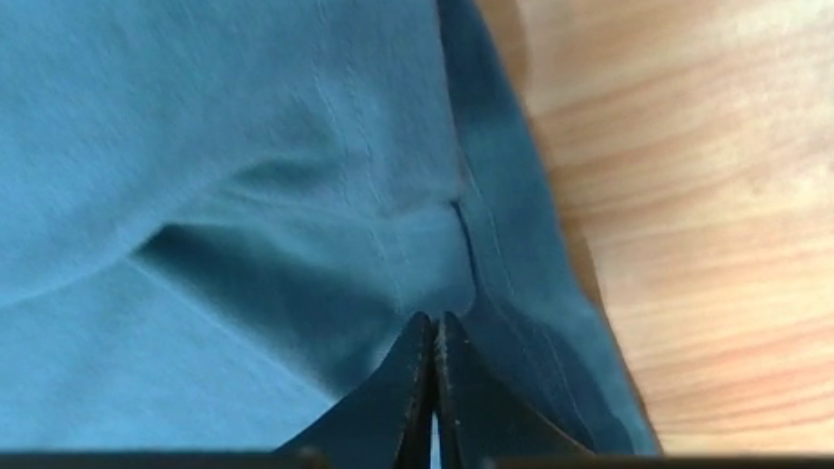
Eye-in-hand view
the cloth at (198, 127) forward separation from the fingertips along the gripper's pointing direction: 24 millimetres
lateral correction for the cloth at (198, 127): left by 47 millimetres
